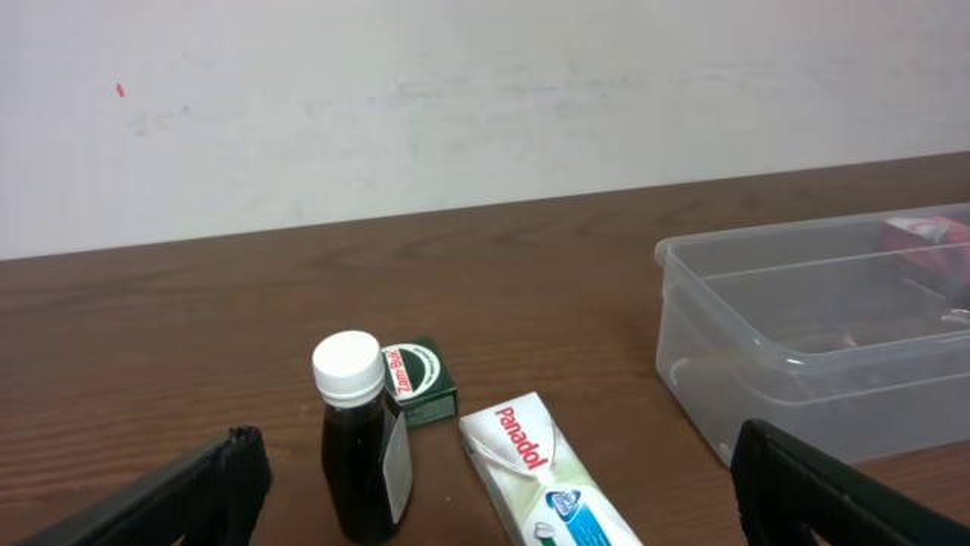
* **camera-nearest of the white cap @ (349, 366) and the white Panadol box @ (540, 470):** The white cap.
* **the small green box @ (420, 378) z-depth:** 32.0cm.
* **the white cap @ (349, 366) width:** 2.7cm.
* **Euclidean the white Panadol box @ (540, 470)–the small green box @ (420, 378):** 10.4cm.
